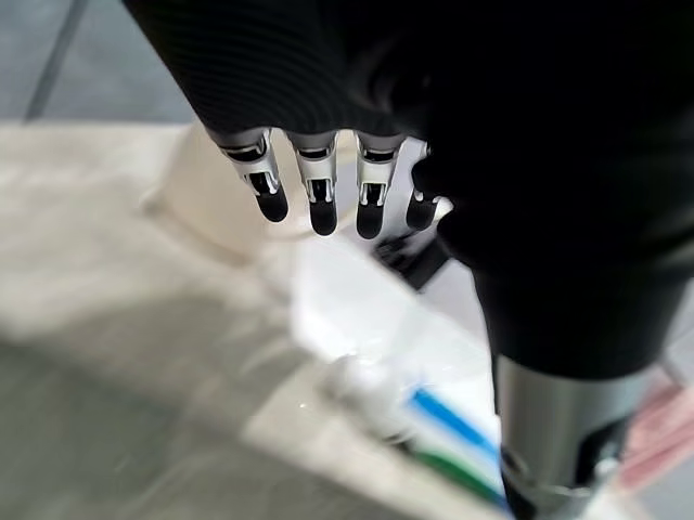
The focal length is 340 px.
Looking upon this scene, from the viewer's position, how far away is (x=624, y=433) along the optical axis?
75 mm

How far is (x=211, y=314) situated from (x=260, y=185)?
0.078m

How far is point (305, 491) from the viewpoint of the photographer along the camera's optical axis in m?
0.238

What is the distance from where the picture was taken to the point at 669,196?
0.051 m

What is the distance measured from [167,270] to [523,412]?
0.178 meters

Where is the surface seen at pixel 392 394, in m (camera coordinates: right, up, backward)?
(0.025, -0.076, -0.221)

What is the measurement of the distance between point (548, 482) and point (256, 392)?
158 millimetres

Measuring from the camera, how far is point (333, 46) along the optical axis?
63 millimetres

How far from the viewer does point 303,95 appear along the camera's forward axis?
7.8 centimetres

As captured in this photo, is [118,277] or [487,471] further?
[487,471]

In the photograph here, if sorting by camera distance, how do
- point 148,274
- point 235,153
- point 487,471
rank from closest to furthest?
point 235,153, point 148,274, point 487,471

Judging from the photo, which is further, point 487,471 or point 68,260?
point 487,471

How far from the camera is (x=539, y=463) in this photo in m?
0.082

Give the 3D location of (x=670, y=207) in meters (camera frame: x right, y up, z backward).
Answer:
(0.048, 0.011, -0.052)

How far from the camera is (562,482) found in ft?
0.267

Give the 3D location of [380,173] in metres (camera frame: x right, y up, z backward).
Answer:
(0.012, 0.049, -0.157)

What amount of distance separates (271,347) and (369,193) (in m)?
0.104

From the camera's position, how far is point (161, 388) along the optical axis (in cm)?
18.8

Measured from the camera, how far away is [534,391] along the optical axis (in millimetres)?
73

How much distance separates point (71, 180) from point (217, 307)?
97 mm

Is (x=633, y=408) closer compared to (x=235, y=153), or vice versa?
(x=633, y=408)

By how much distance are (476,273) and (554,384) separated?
0.027m

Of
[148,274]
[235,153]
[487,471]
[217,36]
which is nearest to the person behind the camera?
[217,36]
